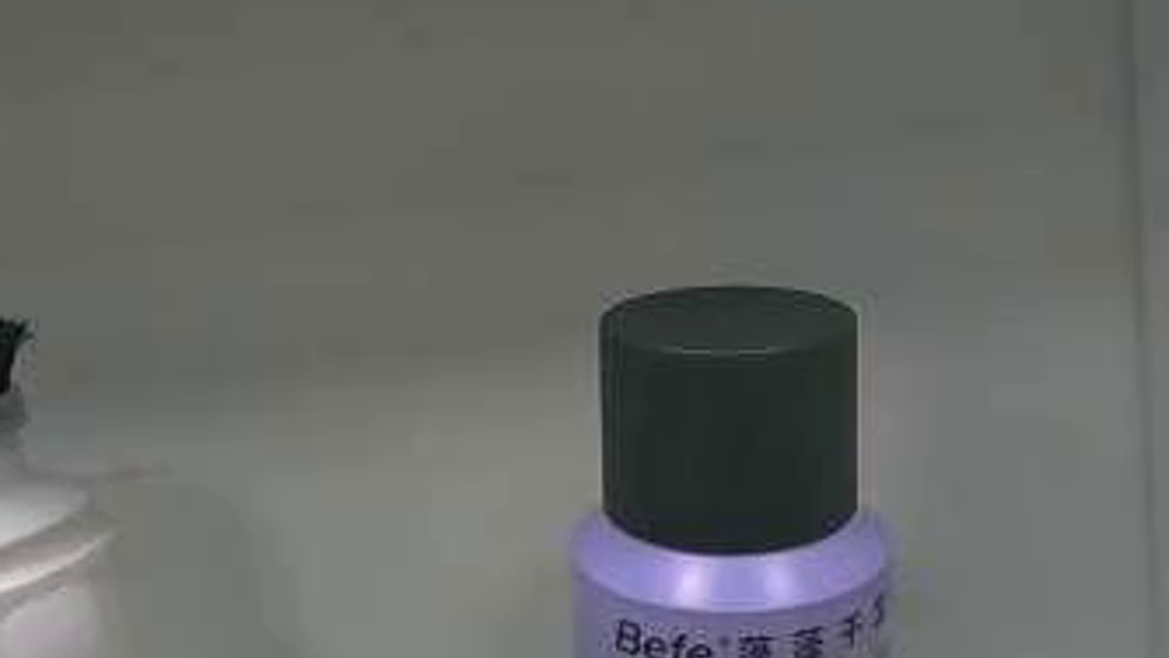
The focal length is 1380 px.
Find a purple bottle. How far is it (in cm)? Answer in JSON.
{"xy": [729, 558], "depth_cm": 18.1}
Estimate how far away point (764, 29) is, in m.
0.235
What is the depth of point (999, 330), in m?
0.253
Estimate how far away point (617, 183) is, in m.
0.240
